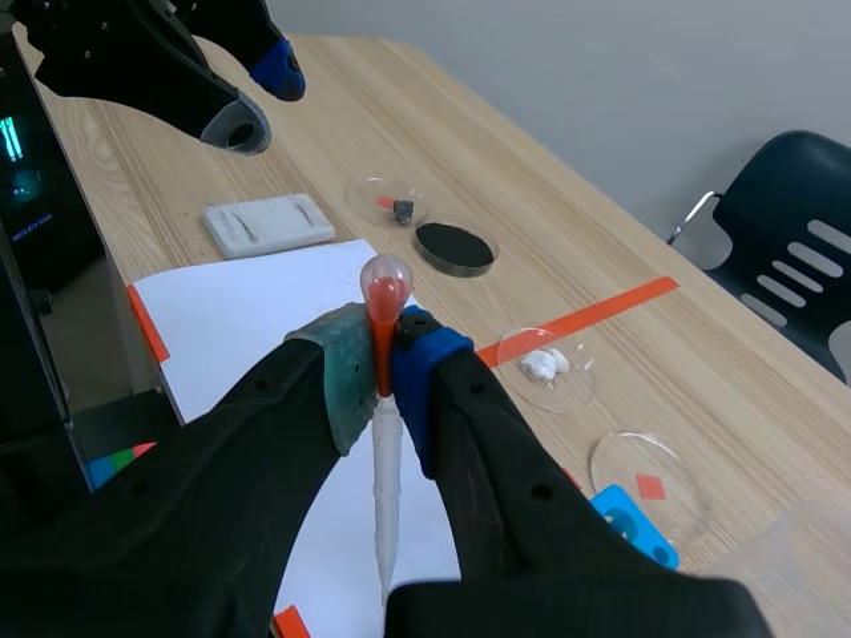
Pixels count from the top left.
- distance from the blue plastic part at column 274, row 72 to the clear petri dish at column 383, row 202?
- ~261 mm
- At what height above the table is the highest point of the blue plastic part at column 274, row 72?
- ~191 mm
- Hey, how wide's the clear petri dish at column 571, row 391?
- ~92 mm
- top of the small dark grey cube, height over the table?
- ~20 mm
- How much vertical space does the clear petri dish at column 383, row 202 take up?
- ~20 mm
